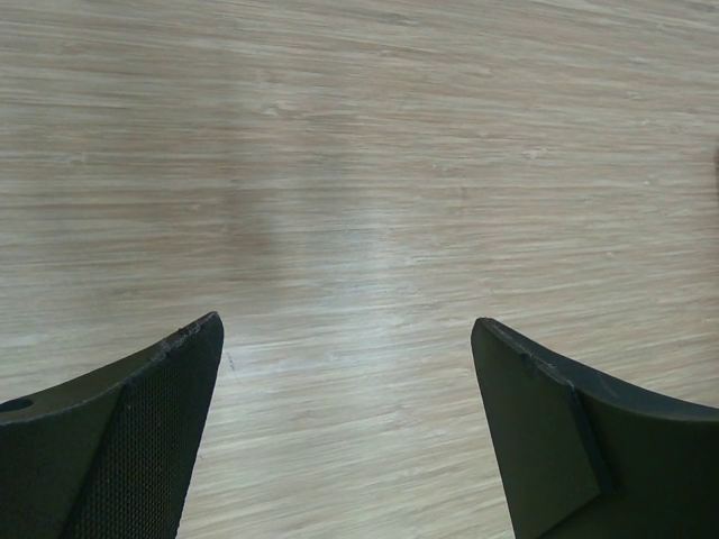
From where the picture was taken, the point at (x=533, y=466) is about 10.1 cm away.
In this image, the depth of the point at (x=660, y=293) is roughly 33.1 cm.
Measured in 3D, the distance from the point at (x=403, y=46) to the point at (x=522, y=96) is 8.2 cm.
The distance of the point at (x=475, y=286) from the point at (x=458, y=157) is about 7.9 cm.
